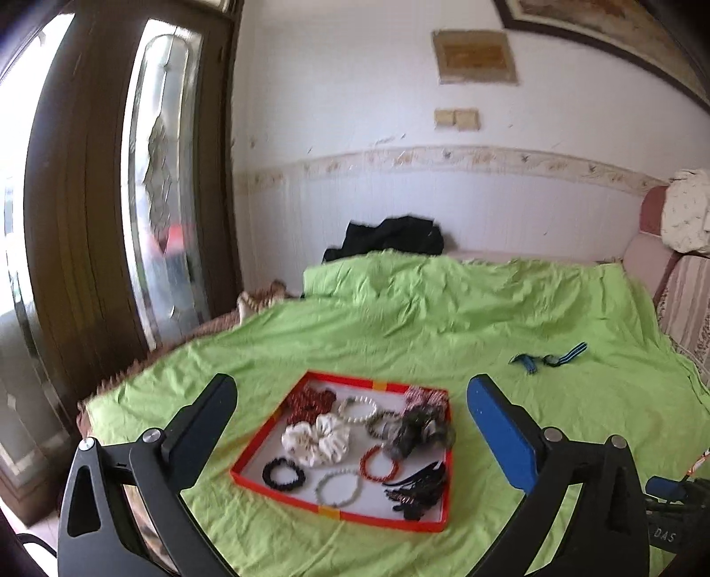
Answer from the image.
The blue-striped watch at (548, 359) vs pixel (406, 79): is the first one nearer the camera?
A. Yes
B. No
A
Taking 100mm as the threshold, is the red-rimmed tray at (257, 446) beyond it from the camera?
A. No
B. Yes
B
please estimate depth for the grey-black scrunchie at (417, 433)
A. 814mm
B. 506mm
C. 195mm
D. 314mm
D
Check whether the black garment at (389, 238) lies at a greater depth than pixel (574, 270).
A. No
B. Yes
B
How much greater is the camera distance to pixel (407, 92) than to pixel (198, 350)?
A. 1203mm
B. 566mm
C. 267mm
C
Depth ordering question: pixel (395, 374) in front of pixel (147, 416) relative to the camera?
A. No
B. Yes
A
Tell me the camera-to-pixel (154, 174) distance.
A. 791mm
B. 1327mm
A
